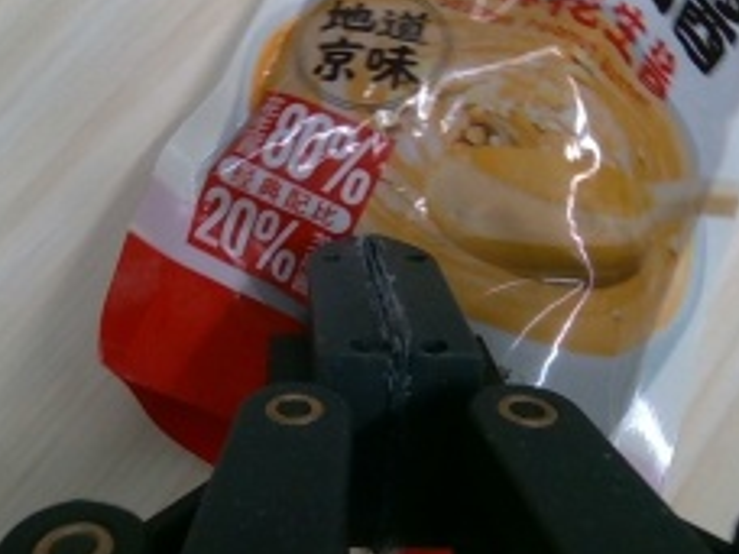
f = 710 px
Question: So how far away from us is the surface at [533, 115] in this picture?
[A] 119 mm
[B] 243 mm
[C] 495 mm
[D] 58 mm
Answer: A

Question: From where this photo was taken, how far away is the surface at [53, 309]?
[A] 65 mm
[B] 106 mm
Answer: B

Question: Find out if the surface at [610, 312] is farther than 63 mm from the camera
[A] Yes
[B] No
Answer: A

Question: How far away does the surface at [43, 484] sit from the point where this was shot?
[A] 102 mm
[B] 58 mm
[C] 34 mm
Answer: A

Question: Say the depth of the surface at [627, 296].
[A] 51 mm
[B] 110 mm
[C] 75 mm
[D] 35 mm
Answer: B

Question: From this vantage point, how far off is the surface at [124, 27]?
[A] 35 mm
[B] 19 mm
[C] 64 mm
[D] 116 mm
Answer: D

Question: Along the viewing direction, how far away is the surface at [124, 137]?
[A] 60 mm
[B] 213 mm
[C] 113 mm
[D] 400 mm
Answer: C

